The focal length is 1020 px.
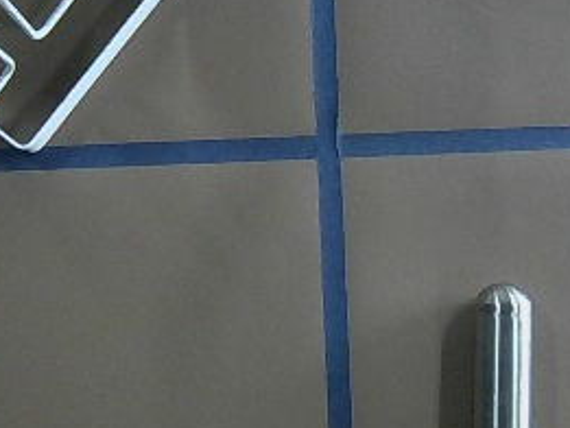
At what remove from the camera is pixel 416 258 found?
420 mm

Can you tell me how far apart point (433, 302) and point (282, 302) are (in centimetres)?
6.3

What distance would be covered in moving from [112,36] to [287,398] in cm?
16.7

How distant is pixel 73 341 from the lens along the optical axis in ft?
1.379

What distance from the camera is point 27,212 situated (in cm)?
42.4

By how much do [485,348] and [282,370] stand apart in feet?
0.274

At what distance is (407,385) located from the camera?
417 millimetres

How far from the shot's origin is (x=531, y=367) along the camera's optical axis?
0.417 m

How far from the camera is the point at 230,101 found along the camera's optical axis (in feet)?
1.395

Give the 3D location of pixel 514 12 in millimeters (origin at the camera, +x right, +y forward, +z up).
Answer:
(96, 426, 85)

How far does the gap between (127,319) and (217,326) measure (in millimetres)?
37

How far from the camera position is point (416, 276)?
42.0 centimetres

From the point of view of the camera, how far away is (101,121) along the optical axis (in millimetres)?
425

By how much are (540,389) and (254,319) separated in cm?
12.2

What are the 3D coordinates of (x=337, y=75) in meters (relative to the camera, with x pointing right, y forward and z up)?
(0.022, 0.425, 0.058)

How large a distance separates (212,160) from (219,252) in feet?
0.125

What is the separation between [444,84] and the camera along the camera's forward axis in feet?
1.393

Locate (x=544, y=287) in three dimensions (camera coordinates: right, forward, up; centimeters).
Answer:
(10.8, 41.9, -3.1)
